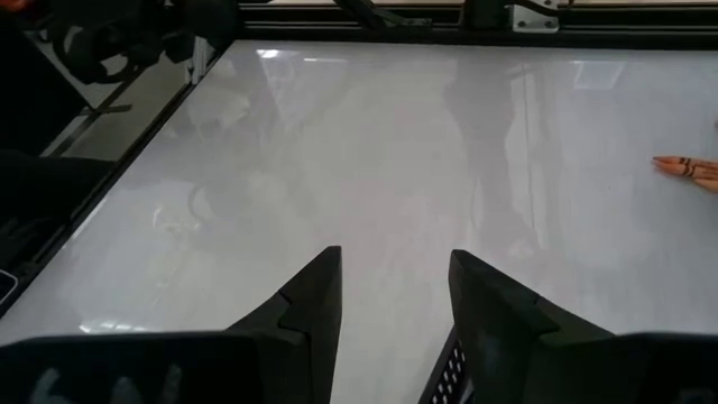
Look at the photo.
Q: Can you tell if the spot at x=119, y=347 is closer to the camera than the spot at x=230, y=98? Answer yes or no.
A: Yes.
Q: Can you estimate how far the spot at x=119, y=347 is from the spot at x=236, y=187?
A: 34.6 centimetres.
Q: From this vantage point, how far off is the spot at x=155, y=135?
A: 44.0 centimetres.
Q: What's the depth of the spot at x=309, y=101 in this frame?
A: 43.8 centimetres.
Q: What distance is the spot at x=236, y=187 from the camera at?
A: 36.6 centimetres.
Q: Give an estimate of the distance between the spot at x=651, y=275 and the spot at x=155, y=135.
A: 51.2 centimetres.
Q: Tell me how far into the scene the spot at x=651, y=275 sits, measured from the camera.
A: 26.2 centimetres.
